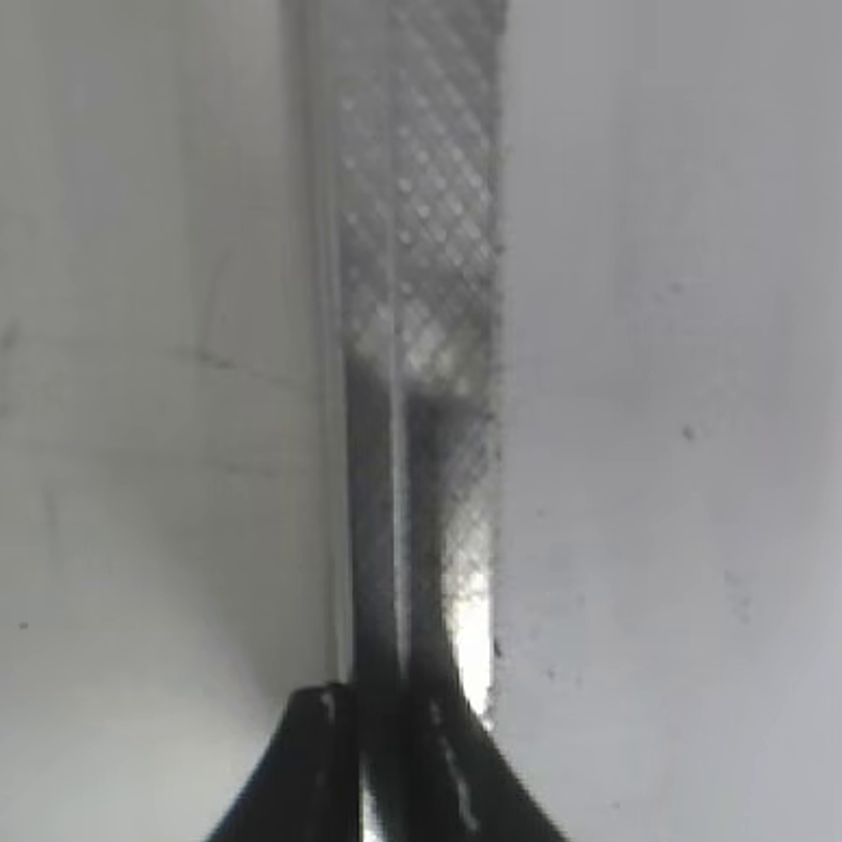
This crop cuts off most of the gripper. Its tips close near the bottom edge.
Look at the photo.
Question: Lining up with the grey frame strip at (418, 329) — what's the left/right and up/down move for the gripper (cm)? Leave out the unit. Positive means right and down.
Answer: [0.5, -5.1]

Question: Tell me how far into the scene the grey frame strip at (418, 329) sits, measured from the camera. [cm] Leave out the unit.
Answer: 11.3

